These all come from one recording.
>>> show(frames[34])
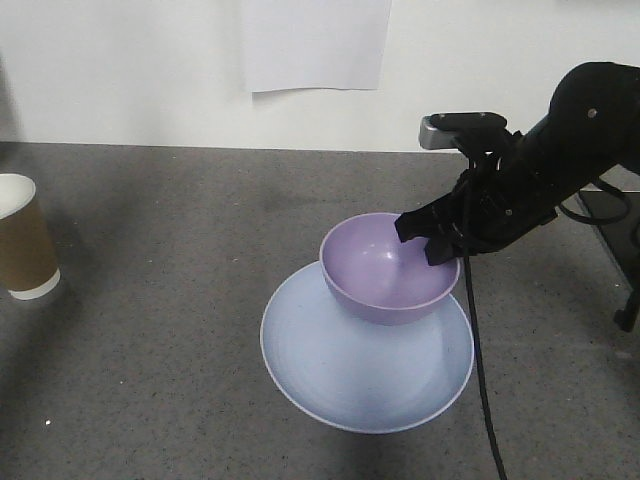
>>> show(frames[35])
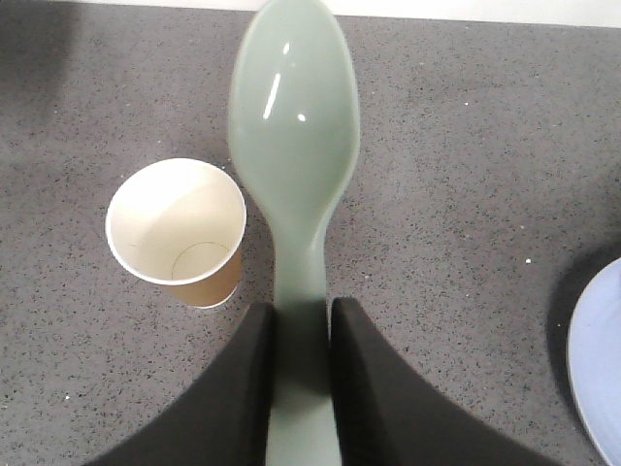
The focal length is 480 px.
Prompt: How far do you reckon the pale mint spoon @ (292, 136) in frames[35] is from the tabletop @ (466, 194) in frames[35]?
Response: The distance is about 35.3cm.

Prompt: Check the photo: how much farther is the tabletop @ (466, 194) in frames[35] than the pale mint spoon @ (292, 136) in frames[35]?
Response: I'd say 31.3cm.

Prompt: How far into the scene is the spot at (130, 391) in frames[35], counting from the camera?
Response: The camera is 37.9cm from the spot at (130, 391) in frames[35].

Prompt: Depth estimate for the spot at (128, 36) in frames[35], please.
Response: Roughly 53.6cm from the viewpoint.

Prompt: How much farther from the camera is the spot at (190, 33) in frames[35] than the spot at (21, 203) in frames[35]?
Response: Close to 9.1cm.

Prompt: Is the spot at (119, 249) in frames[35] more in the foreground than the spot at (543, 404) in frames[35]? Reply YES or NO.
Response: YES.

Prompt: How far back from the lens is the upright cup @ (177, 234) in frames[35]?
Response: Estimated at 39.7cm.

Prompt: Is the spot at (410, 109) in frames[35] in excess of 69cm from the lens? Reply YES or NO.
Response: NO.

